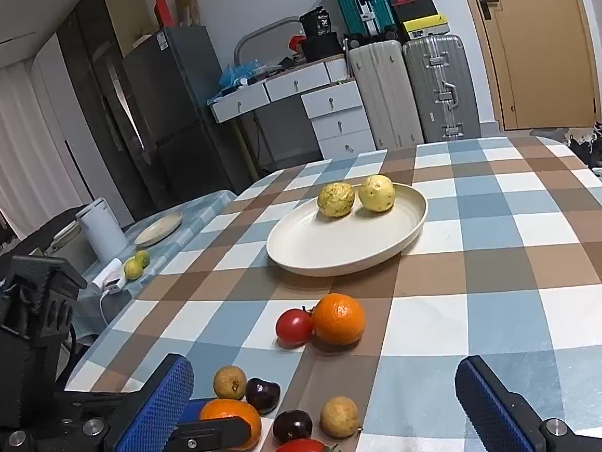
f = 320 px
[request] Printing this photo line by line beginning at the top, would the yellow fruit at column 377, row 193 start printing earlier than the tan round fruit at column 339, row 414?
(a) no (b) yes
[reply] b
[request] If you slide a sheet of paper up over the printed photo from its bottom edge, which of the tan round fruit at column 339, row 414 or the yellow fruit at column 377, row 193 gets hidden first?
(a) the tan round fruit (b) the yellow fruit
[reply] a
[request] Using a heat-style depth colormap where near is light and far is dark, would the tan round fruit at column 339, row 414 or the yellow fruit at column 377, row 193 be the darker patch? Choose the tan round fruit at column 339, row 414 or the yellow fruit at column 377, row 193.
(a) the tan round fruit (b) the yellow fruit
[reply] b
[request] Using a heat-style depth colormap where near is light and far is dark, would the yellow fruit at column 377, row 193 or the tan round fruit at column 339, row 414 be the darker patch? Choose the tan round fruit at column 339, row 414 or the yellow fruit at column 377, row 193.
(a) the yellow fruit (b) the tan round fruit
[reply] a
